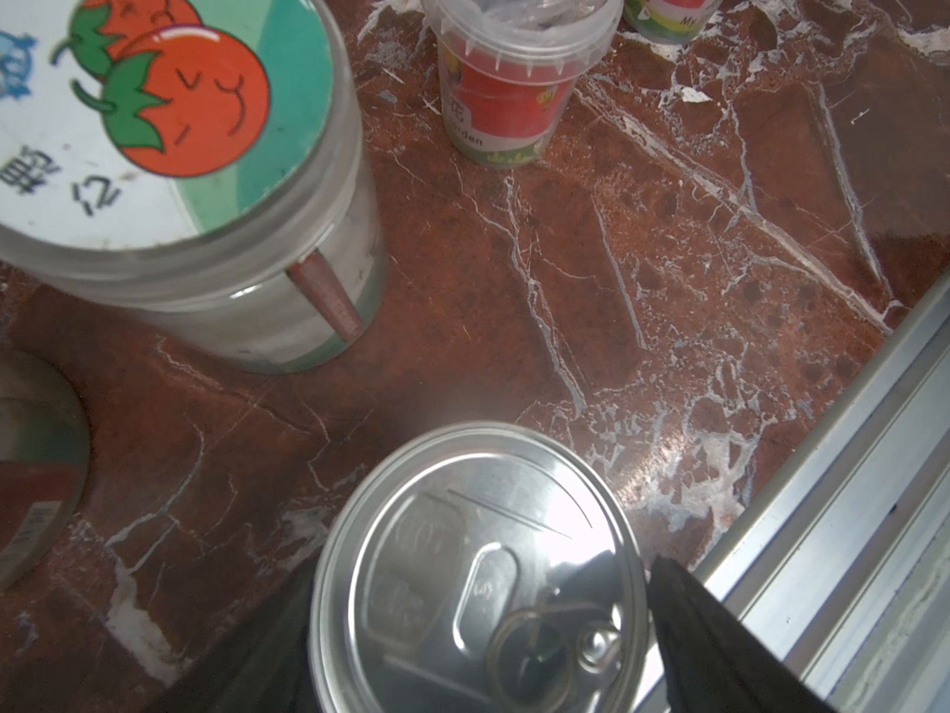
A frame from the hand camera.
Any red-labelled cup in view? yes
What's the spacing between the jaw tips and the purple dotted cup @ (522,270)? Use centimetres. I don't see any purple dotted cup in this image.
